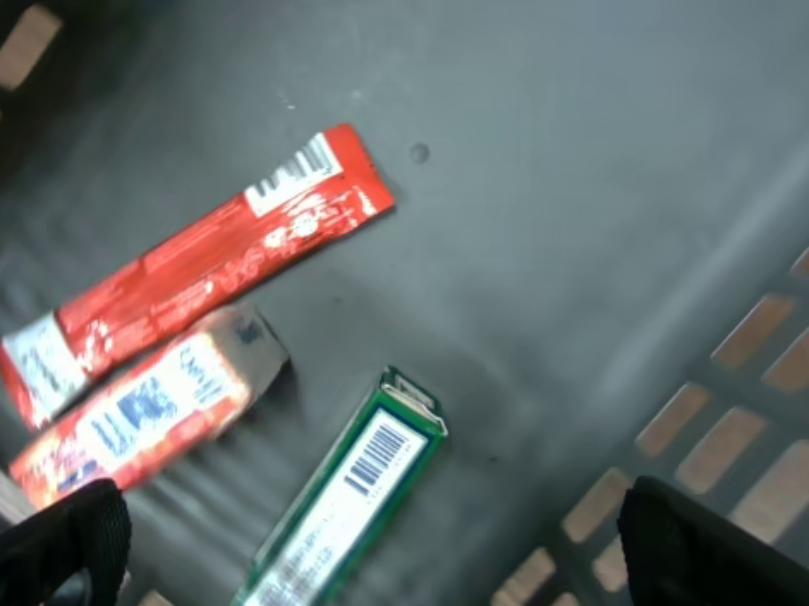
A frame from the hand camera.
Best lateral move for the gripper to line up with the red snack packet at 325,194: left.
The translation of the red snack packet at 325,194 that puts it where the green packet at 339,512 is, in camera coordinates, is 0.6 cm to the right, 10.4 cm down and 1.8 cm back.
